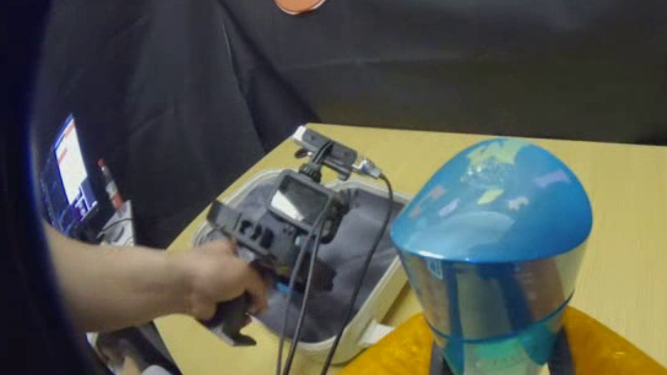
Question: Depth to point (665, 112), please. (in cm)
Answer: 53.9

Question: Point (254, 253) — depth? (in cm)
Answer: 34.7

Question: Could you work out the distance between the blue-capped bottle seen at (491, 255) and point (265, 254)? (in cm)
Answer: 29.1

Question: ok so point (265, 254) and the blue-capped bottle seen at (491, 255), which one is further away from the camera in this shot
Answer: point (265, 254)

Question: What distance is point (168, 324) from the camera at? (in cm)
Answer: 63.0

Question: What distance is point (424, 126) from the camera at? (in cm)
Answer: 93.1

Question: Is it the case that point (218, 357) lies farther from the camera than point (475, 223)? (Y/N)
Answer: Y.

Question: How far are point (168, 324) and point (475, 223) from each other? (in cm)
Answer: 70.2

